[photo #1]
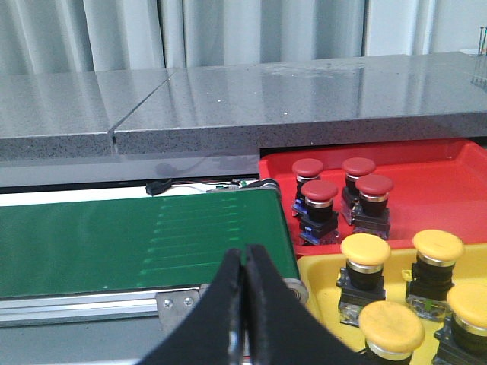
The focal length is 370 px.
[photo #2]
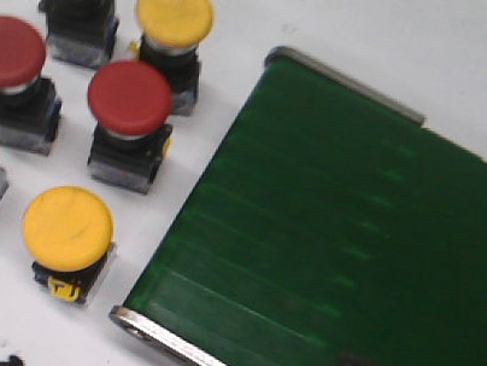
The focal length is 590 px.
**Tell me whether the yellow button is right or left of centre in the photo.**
left

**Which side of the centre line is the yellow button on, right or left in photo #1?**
right

